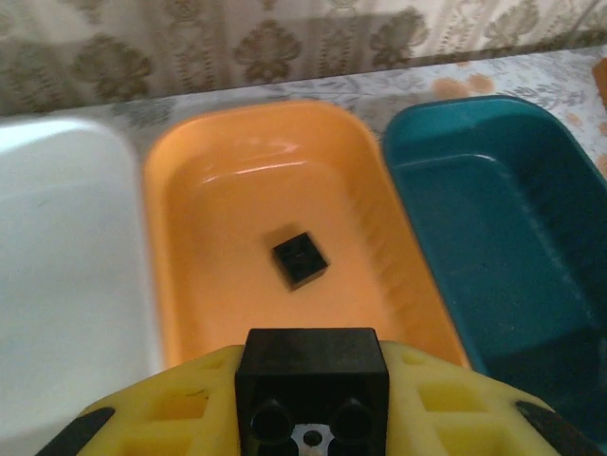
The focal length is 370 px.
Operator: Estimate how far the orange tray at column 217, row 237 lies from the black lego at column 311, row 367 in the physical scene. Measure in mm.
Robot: 230
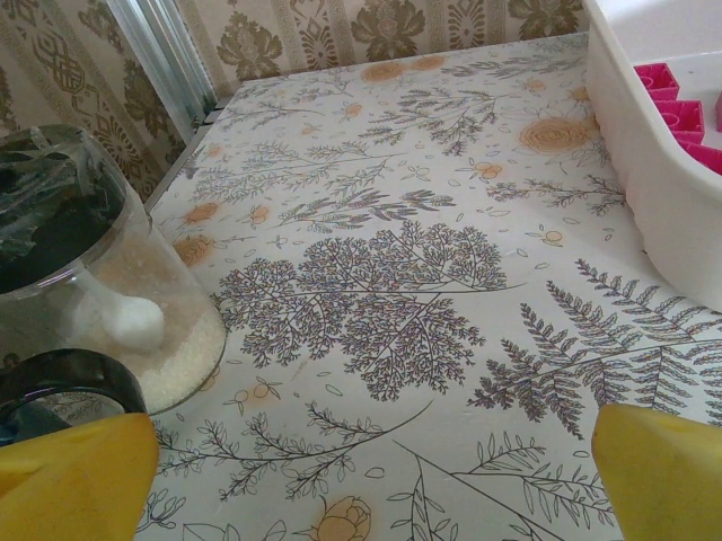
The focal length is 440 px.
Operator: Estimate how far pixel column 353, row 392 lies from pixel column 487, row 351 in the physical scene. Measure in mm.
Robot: 59
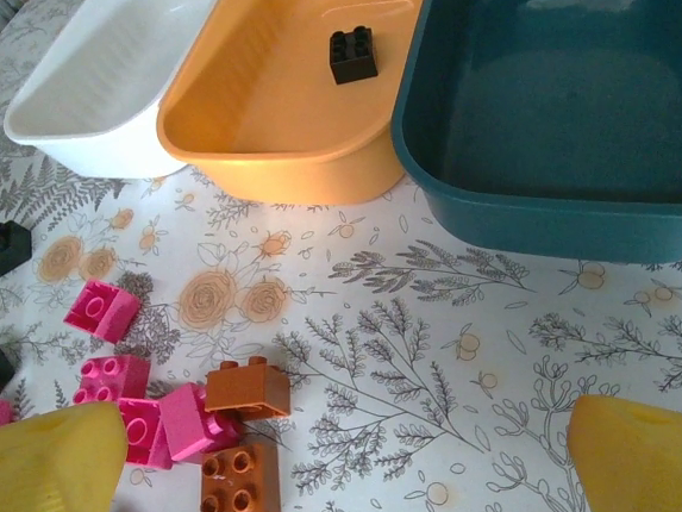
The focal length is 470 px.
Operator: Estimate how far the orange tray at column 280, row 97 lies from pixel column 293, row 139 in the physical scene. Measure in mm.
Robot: 50
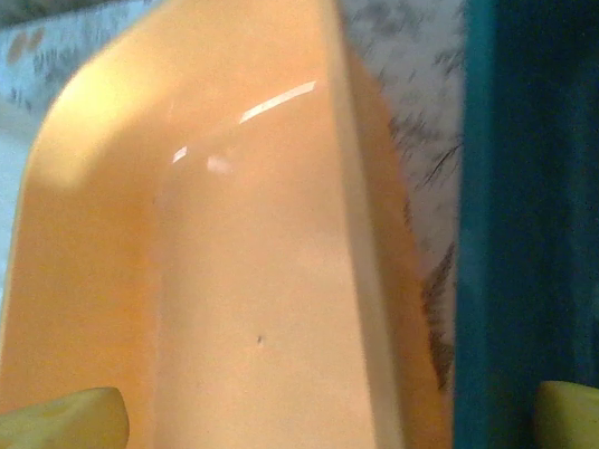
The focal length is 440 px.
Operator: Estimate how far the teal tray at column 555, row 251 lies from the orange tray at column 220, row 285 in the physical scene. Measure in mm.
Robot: 137
